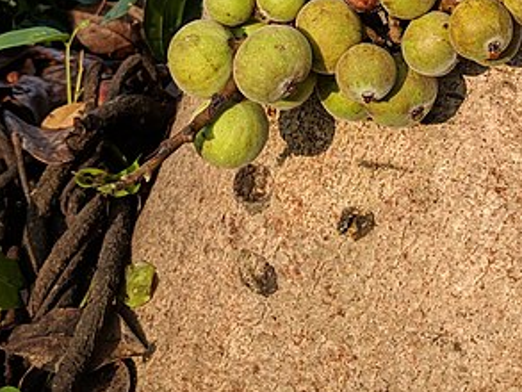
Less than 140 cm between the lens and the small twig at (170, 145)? yes
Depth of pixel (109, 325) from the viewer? About 70 cm.
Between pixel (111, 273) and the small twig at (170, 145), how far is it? That's roughly 8 cm.
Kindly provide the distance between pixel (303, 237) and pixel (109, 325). approx 11 cm
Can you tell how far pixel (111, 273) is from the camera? Depth: 70 cm.
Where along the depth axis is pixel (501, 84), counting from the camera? It's roughly 62 cm from the lens.
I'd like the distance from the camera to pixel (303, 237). That's 65 cm.
